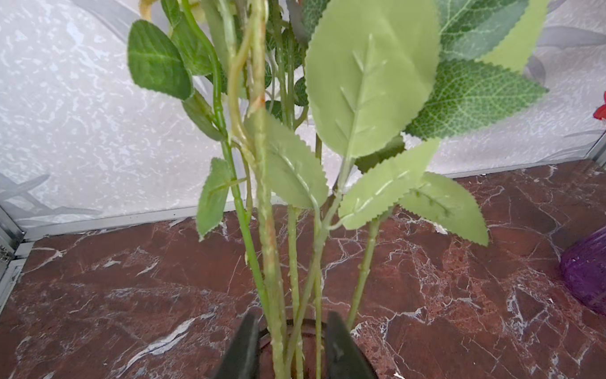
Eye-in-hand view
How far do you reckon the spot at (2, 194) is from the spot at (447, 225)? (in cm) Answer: 62.3 centimeters
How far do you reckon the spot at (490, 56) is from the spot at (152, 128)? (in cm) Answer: 44.3 centimeters
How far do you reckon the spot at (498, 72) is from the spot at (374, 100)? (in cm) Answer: 4.4 centimeters
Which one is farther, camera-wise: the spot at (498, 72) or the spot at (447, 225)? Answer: the spot at (447, 225)
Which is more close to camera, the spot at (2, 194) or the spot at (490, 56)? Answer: the spot at (490, 56)
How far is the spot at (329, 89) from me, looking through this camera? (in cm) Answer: 10.2 centimeters
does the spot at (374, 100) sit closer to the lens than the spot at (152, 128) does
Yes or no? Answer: yes
